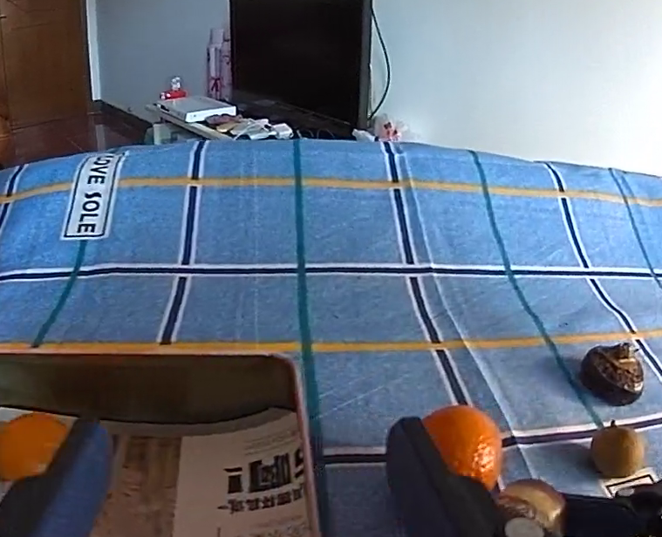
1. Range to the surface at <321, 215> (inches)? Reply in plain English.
In camera coordinates, the surface at <321, 215> has a depth of 15.4in.
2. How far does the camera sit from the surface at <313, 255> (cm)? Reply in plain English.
From the lens, the surface at <313, 255> is about 37.0cm away.
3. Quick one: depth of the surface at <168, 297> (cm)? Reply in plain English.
From the lens, the surface at <168, 297> is about 32.7cm away.
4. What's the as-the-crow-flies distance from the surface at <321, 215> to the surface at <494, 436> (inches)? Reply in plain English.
The distance of the surface at <321, 215> from the surface at <494, 436> is about 9.1in.
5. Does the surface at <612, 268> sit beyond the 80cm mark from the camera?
no
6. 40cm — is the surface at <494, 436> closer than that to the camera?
yes
